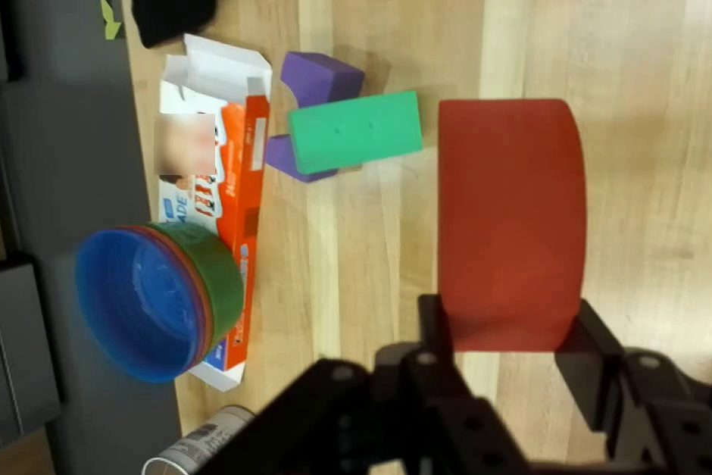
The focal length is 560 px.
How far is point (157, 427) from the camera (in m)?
2.346
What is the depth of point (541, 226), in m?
0.143
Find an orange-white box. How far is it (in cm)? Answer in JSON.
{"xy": [215, 80], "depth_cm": 41.8}
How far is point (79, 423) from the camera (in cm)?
262.4
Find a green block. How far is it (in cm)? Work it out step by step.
Position in the image: (354, 131)
Endpoints: (293, 143), (418, 120)
Span in the image = √((418 − 293)² + (143 − 120)²) = 127 px
Physical span ≈ 7.4 cm
Depth = focal length × physical span ÷ span in the image = 560 × 7.4 ÷ 127 = 32.6 cm
